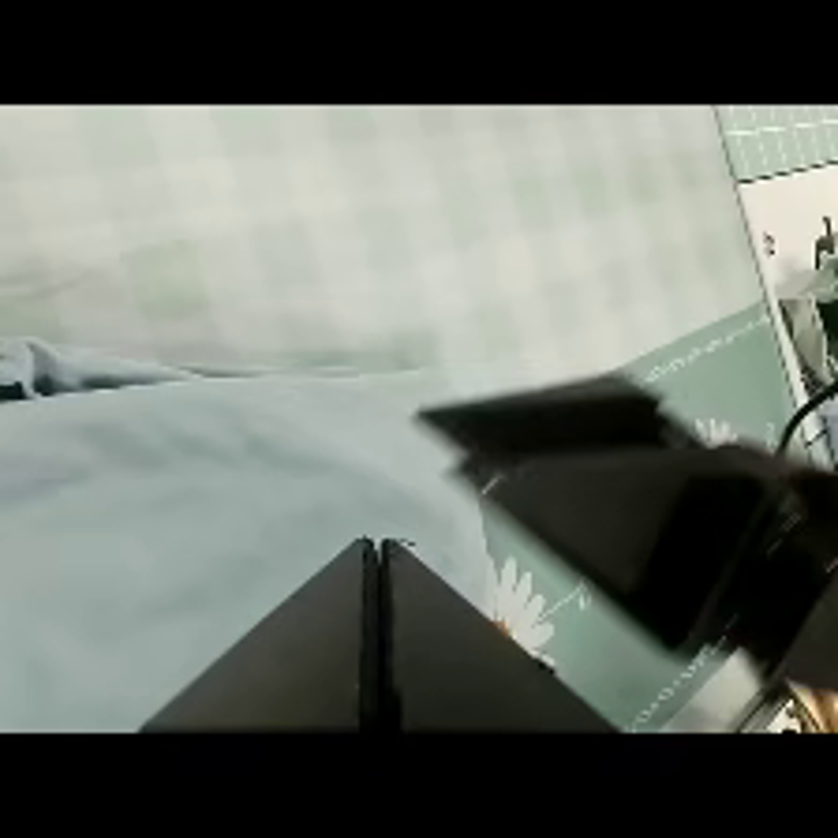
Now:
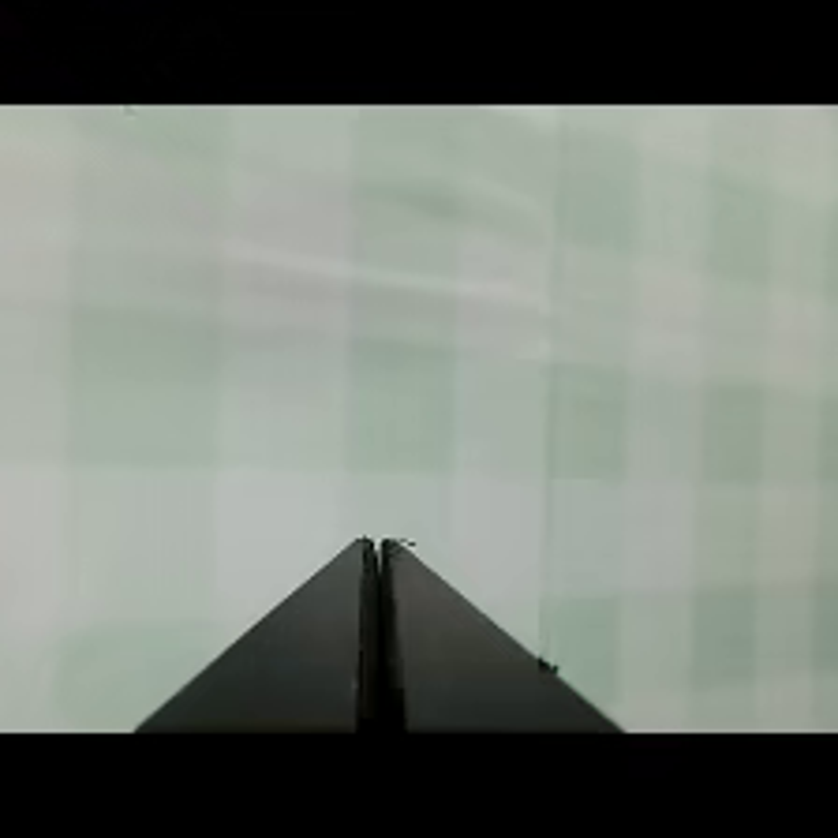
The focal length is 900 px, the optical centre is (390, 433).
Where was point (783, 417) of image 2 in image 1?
[214, 260]
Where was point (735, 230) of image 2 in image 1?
[105, 130]
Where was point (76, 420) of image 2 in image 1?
out of view
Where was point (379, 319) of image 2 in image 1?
out of view
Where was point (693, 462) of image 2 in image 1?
[134, 320]
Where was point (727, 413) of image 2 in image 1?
[154, 274]
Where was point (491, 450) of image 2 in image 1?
out of view
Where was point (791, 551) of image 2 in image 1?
[260, 359]
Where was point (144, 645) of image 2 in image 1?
out of view
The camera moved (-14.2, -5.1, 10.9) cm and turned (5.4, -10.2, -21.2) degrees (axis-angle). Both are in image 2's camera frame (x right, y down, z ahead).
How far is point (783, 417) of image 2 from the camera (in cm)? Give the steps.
In image 1: (214, 260)
Lens distortion: small
Without the rotation = (214, 260) rotated by (-5.4, 10.2, 21.2) degrees = (431, 325)
Parallax in x = 431 − 783 = -352 px
Pixels from centre = 431 − 390 = 41 px
Depth = (focal length × move right − pixels from centre × move ahead) / parallax = (900 × (-14.2) − 41 × 10.9) / (-352) = (-12780 − 446.9) / (-352) = -13226.9 / (-352) = 37.6 cm
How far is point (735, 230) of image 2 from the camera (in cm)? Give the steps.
In image 1: (105, 130)
Lens distortion: small
Without the rotation = (105, 130) rotated by (-5.4, 10.2, 21.2) degrees = (381, 179)
Parallax in x = 381 − 735 = -354 px
Pixels from centre = 381 − 390 = -9 px
Depth = (focal length × move right − pixels from centre × move ahead) / parallax = (900 × (-14.2) − (-9) × 10.9) / (-354) = (-12780 − (-98.1)) / (-354) = -12681.9 / (-354) = 35.8 cm
